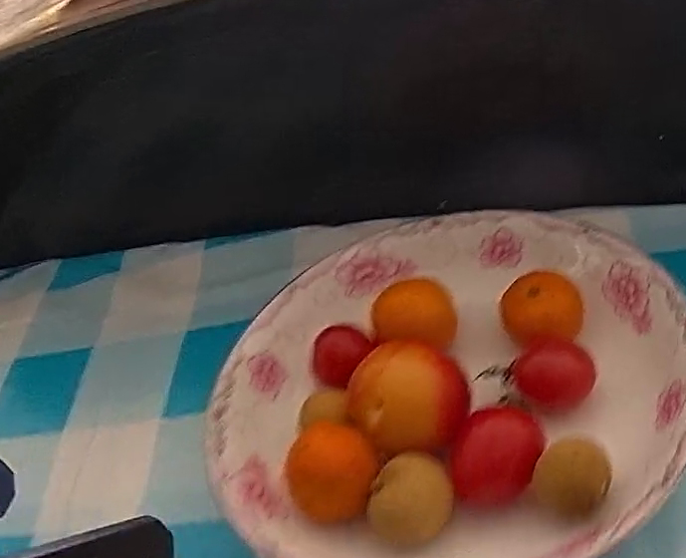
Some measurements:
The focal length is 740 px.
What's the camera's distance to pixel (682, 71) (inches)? 11.3 in
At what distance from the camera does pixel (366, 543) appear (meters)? 0.236 m
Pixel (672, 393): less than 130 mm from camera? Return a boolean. false
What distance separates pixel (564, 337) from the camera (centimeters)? 26.8 cm
